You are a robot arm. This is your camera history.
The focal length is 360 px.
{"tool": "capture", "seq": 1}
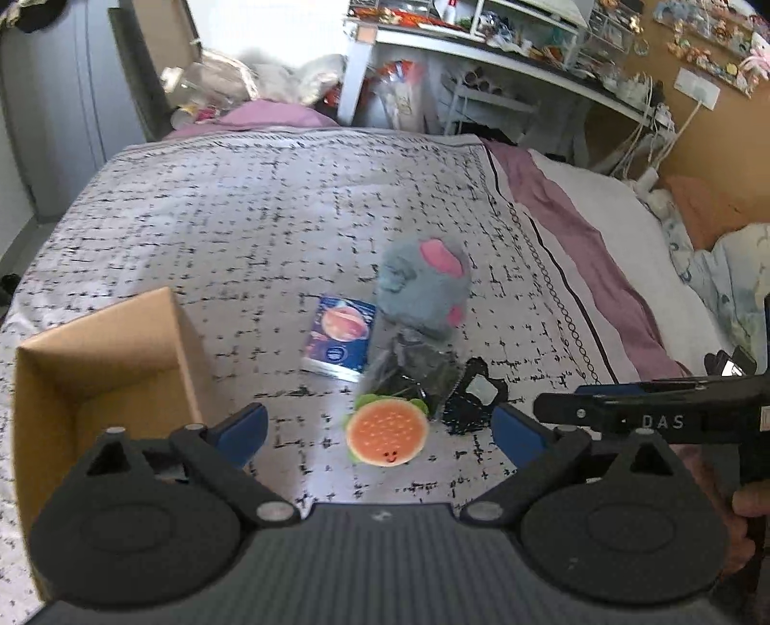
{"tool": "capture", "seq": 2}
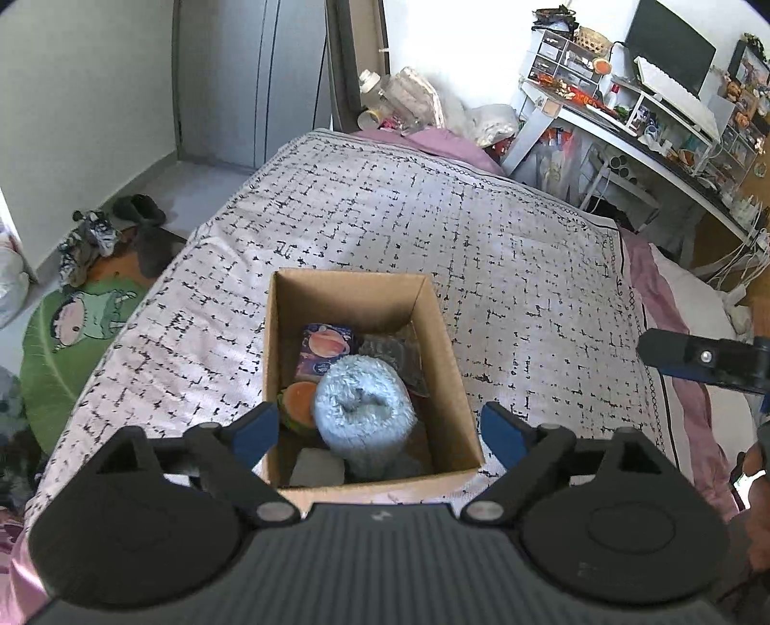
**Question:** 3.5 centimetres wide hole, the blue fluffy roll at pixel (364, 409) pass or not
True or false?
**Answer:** False.

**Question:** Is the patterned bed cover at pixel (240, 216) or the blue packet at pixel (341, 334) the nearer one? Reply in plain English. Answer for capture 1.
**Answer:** That would be the blue packet.

